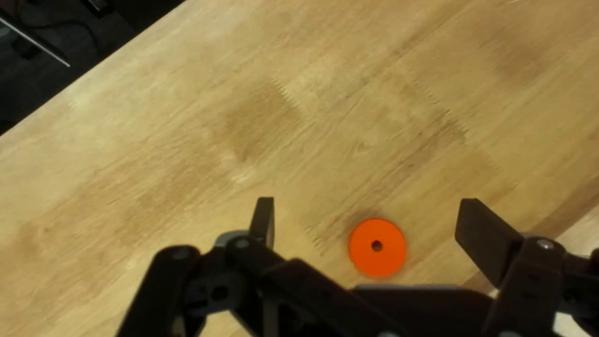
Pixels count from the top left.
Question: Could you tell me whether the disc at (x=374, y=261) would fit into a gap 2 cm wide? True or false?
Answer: false

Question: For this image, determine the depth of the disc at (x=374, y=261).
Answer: The disc at (x=374, y=261) sits about 22.2 cm away.

